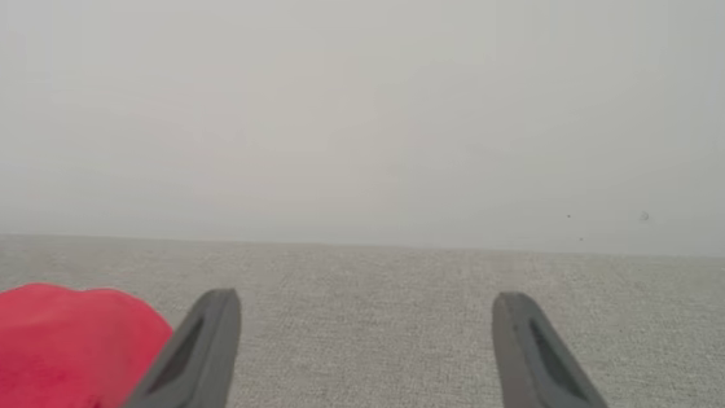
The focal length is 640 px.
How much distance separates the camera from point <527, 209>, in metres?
0.571 metres
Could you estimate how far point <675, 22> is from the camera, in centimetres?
49.0 centimetres
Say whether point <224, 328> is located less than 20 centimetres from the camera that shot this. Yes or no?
yes
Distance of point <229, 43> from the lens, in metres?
0.543 metres
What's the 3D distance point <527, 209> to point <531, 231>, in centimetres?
2.2 centimetres
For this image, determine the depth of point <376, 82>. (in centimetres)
54.1 centimetres
